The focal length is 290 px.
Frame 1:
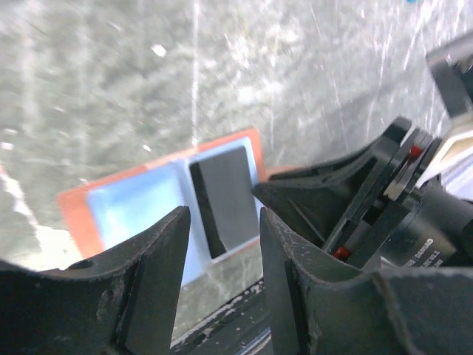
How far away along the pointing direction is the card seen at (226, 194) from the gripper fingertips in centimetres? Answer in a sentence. Projected onto the approach axis, the distance from the fingertips to the card seen at (226, 194) comes to 7.0 cm.
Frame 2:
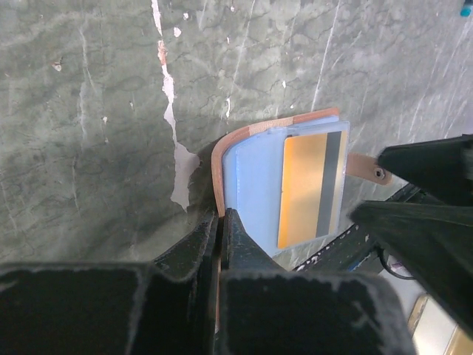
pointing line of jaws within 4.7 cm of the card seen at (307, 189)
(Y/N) N
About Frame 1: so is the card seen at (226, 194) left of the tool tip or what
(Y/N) Y
